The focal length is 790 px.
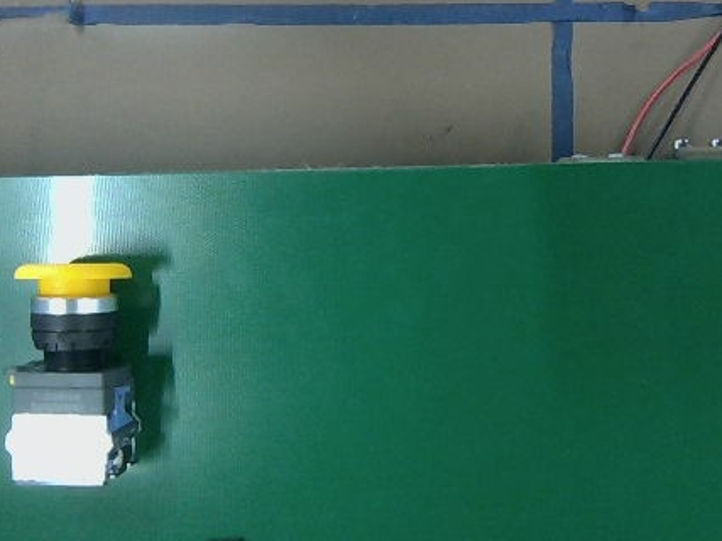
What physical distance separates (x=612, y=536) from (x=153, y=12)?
12.41 inches

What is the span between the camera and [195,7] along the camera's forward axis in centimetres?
38.9

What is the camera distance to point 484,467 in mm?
298

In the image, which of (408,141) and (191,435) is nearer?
(191,435)

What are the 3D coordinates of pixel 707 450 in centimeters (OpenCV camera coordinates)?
(13.2, 6.9, 29.1)

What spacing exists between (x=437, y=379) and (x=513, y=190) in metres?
0.079

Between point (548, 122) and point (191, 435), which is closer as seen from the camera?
point (191, 435)

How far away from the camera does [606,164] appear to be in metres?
0.299

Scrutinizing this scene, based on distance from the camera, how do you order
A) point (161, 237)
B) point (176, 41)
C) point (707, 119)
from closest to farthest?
1. point (161, 237)
2. point (707, 119)
3. point (176, 41)

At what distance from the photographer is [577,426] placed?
11.67 inches

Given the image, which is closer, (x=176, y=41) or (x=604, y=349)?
(x=604, y=349)

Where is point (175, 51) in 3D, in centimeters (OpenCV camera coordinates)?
(-9.0, -10.6, 38.9)

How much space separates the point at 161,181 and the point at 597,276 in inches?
6.84

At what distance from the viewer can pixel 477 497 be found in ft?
0.975

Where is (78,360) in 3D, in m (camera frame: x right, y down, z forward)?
(-0.103, 0.033, 0.298)

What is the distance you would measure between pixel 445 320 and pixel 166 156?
0.552 ft

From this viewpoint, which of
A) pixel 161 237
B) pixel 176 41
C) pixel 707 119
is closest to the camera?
pixel 161 237

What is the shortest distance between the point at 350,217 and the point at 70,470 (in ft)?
0.452

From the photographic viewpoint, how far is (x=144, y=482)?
0.309 metres

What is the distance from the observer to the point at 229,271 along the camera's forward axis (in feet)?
1.022

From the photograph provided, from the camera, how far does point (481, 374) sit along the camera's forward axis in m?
0.301

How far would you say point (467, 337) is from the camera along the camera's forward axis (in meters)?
0.302

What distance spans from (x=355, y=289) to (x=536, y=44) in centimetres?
16.0
